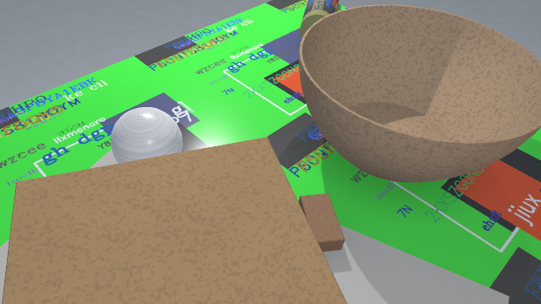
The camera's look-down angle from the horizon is 44 degrees.
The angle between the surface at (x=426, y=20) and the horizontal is 84 degrees.
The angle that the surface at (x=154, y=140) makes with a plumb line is 41 degrees.
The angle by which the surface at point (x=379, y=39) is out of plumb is 20 degrees.
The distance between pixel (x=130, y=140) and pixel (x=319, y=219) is 7.0 in.
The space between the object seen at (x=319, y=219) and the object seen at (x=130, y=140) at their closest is 4.7 in.
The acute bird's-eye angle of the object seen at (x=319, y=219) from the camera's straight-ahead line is 14 degrees.
